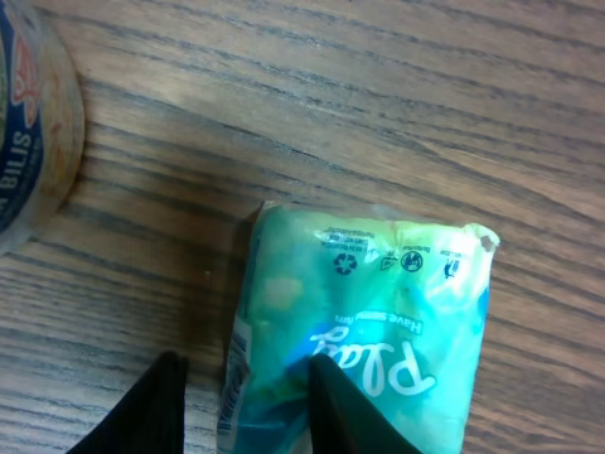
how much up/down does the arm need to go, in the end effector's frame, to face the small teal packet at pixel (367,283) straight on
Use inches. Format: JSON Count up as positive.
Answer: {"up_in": 0.9}
